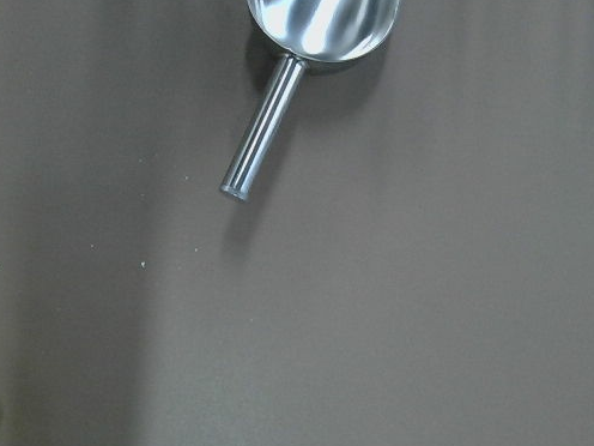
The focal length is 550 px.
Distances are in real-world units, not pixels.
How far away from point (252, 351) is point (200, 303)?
0.159 ft

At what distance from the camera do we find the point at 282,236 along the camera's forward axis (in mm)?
382

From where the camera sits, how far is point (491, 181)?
39.6 centimetres

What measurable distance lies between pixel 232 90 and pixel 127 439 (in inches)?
9.80

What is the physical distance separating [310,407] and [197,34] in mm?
269

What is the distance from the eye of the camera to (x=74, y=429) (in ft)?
1.204

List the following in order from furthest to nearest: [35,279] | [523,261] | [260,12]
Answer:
[523,261]
[35,279]
[260,12]

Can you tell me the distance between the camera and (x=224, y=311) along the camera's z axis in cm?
37.8

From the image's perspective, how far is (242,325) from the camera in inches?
14.91

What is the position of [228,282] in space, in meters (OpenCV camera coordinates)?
(-0.047, 0.041, 0.378)

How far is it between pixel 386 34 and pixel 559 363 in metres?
0.258

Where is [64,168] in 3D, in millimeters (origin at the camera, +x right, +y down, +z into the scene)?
(-158, -37, 370)

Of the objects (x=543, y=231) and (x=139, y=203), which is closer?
(x=139, y=203)

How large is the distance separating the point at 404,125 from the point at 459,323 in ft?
0.471

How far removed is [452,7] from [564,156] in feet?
0.432

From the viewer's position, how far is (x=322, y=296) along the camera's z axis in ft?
1.260

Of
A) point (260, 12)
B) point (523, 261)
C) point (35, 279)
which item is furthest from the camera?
point (523, 261)

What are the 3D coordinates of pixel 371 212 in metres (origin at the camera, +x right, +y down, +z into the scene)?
(0.052, -0.007, 0.388)

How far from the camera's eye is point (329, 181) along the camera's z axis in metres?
0.386

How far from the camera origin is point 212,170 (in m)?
0.379

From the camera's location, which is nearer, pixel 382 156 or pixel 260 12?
pixel 260 12

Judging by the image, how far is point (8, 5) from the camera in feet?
1.211

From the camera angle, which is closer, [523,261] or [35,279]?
[35,279]
